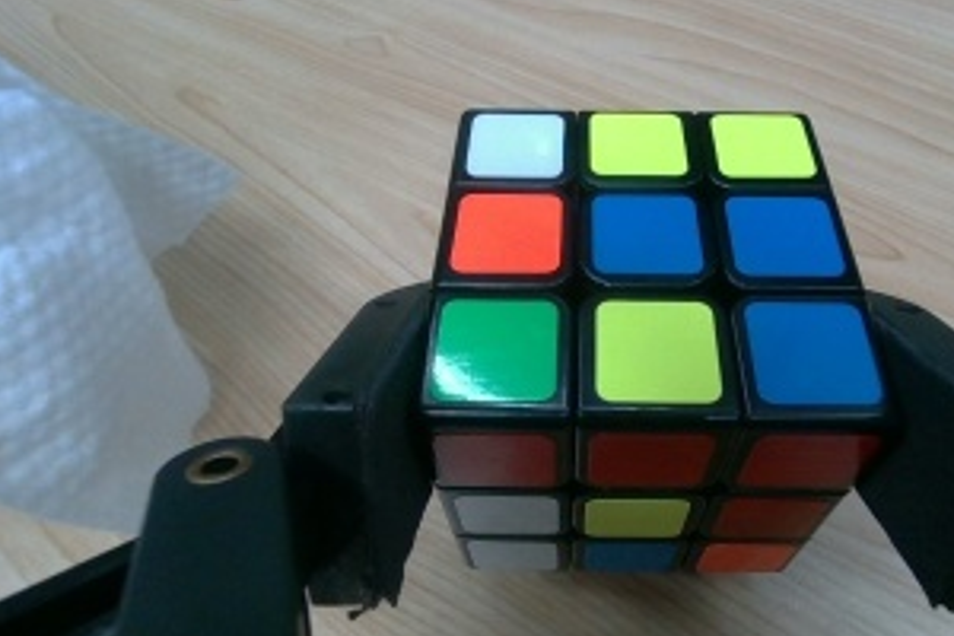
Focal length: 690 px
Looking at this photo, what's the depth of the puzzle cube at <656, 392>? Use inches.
about 3 in
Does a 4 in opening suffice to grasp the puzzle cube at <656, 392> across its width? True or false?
true
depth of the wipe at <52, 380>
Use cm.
about 12 cm
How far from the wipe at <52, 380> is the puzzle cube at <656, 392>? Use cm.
about 11 cm
